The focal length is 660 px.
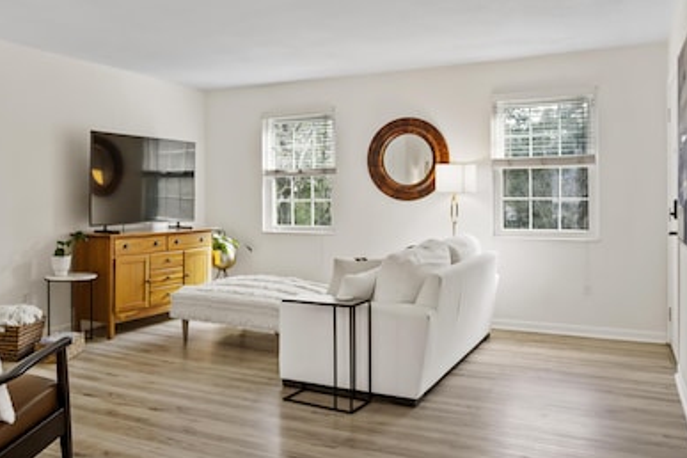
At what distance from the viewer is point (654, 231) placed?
19.0 feet

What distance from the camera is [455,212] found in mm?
6365

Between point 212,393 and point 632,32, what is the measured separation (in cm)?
411

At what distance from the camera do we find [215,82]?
22.9 ft

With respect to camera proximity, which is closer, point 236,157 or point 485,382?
point 485,382

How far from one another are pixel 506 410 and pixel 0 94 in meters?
4.29

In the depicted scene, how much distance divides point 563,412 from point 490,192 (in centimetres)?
281

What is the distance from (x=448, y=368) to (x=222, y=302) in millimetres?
1715

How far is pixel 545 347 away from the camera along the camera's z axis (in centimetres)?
550

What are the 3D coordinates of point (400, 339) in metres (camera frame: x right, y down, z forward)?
(0.31, 0.63, 3.84)

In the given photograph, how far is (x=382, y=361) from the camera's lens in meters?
3.88

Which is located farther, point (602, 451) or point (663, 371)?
point (663, 371)

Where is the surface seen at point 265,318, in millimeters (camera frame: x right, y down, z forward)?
(-579, 657, 4849)

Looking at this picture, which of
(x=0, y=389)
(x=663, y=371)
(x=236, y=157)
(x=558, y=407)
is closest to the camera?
(x=0, y=389)

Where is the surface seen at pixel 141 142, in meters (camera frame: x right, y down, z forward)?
(-1.91, -0.81, 6.07)

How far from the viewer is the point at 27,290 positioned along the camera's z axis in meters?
5.22

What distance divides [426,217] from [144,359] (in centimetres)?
303

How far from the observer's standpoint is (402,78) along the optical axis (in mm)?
6591

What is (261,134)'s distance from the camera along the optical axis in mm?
7243

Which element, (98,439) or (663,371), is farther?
(663,371)

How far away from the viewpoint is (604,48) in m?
5.84

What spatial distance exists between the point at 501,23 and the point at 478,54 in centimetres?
99

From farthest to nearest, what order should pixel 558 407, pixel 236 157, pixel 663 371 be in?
1. pixel 236 157
2. pixel 663 371
3. pixel 558 407
